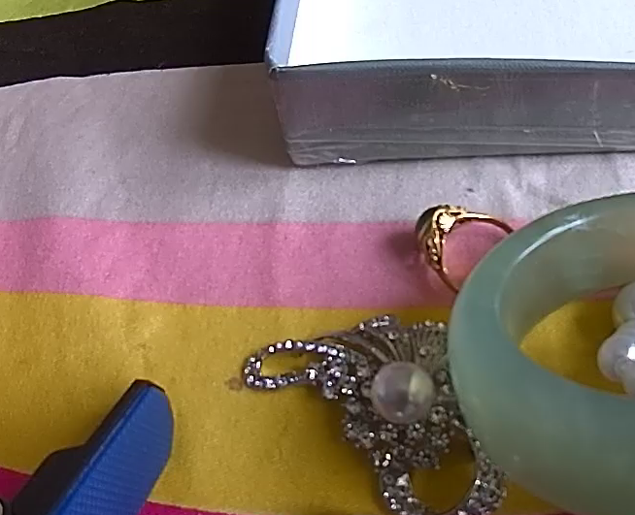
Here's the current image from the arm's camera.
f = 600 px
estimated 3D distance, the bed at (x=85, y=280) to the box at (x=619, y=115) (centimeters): 13.7
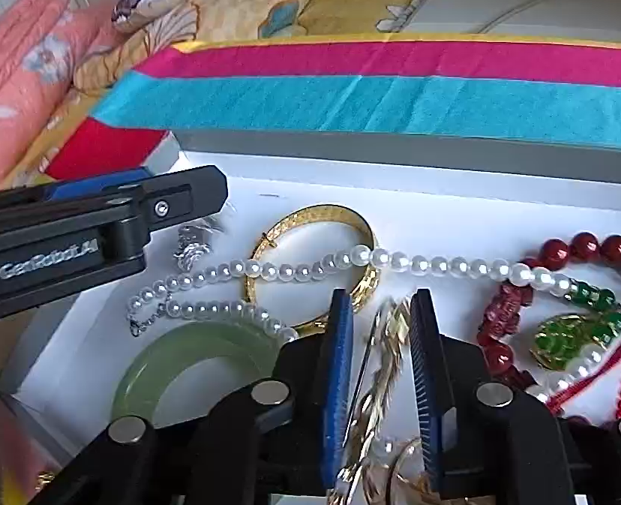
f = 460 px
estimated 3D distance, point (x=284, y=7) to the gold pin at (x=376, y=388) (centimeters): 75.6
